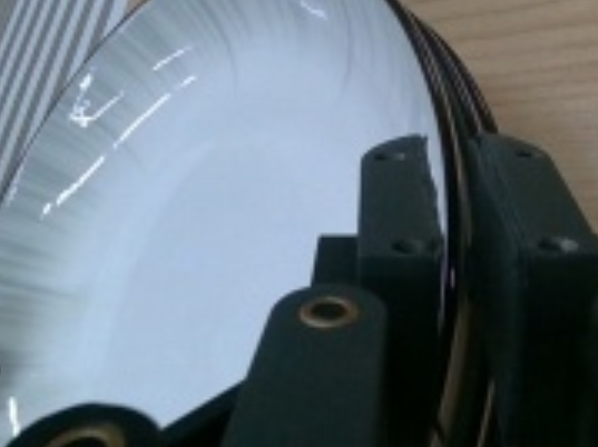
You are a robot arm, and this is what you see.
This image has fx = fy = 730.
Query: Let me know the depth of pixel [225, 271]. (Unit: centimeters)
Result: Roughly 19.6 centimeters.
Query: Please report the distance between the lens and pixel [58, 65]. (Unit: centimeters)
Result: It's 37.8 centimeters away.
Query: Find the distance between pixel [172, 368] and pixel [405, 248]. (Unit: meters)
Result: That's roughly 0.135 meters.
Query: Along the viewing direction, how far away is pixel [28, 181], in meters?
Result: Depth: 0.233 meters.
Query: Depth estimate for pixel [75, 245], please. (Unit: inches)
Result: Somewhere near 9.1 inches.
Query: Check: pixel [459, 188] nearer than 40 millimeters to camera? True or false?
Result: False.
